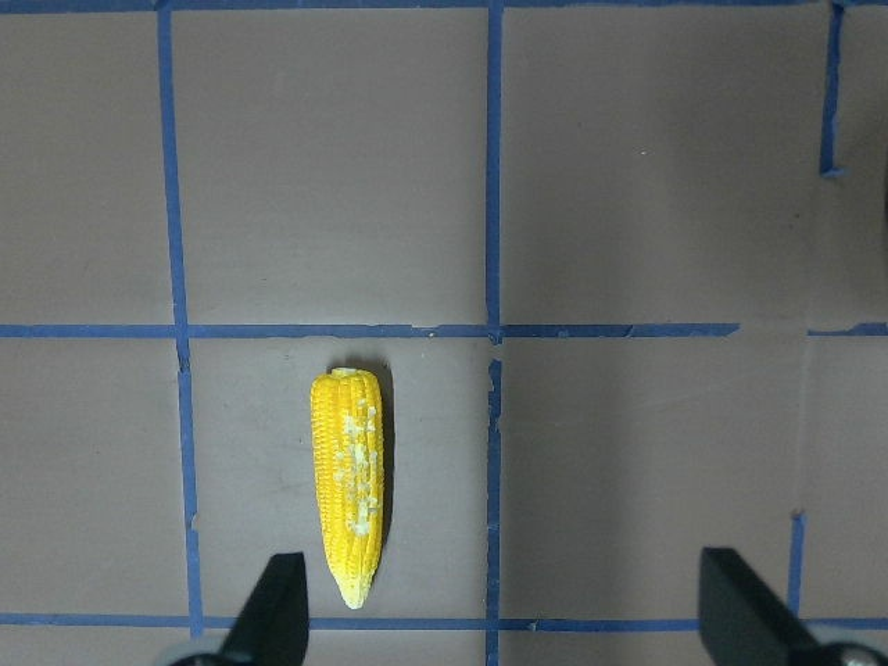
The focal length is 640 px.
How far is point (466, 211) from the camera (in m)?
0.478
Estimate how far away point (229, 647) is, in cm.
11.1
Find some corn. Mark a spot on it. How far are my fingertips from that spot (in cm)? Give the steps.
Where the fingertips would meet: pixel (497, 566), depth: about 16.0 cm
Corn: pixel (347, 403), depth: about 45.1 cm
Forward = object depth - fingertip depth = 45.1 - 16.0 = 29.1 cm
Right of the fingertips: about -8.3 cm
Down from the fingertips: about -1.0 cm
Straight-line distance = sqrt(forward^2 + right^2 + down^2) = sqrt(29.1^2 + (-8.3)^2 + (-1.0)^2) = 30.3 cm
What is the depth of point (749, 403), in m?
0.493
